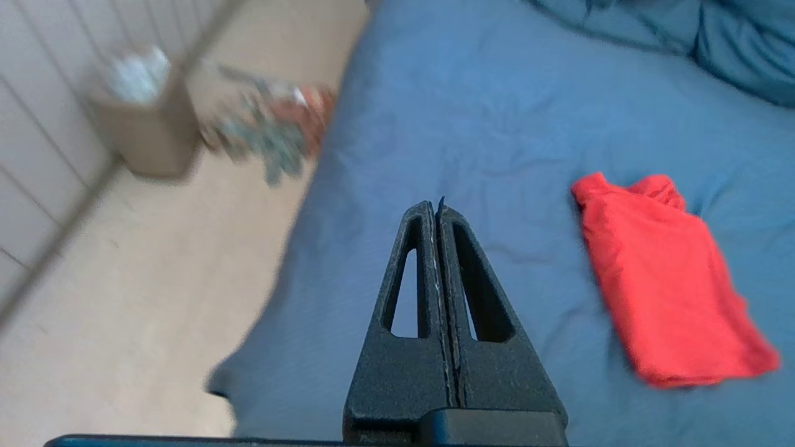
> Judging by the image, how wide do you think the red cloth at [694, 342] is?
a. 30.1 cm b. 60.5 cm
a. 30.1 cm
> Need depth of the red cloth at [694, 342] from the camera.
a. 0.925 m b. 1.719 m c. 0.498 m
c. 0.498 m
